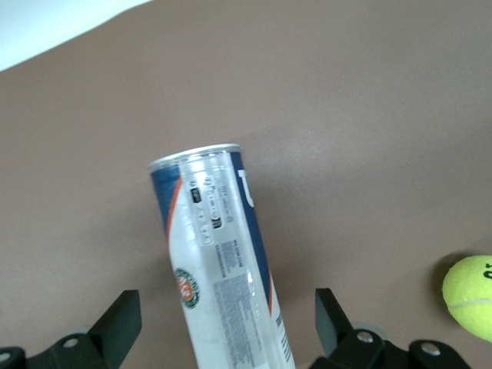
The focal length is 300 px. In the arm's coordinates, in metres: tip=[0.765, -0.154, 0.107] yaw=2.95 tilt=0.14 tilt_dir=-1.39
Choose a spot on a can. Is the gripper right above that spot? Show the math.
Can: at (231, 307)
Where the gripper would land: (235, 270)
Offset right in the picture ≈ -0.002 m
Offset up in the picture ≈ -0.026 m
Picture right, in the arm's axes = (cos(yaw), sin(yaw)) = (cos(2.95), sin(2.95)) = (-0.982, 0.190)
Picture up, in the arm's axes = (-sin(yaw), cos(yaw)) = (-0.190, -0.982)
Move = offset right × picture right + offset up × picture up = -0.002 × (-0.982, 0.190) + (-0.026) × (-0.190, -0.982) = (0.007, 0.025) m
Goal = tip + move = (0.765, -0.154) + (0.007, 0.025) = (0.772, -0.129) m
Distance to move = √(0.007² + 0.025²) = 0.026 m
Lined up (within 0.02 m)? 0.026 ≥ 0.02, so no
